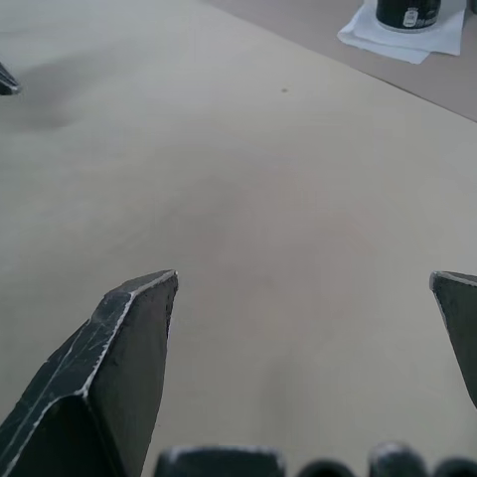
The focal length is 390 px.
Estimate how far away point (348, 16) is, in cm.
31.3
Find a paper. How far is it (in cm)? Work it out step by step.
Location: (365, 34)
Edges: (339, 32), (461, 32)
Size in the image = 461 - 339 = 122 px
Physical size ≈ 9.3 cm
Distance = focal length * physical size / size in the image = 390 * 9.3 / 122 = 29.7 cm
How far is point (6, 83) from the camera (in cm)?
22.7
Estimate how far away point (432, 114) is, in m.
0.235
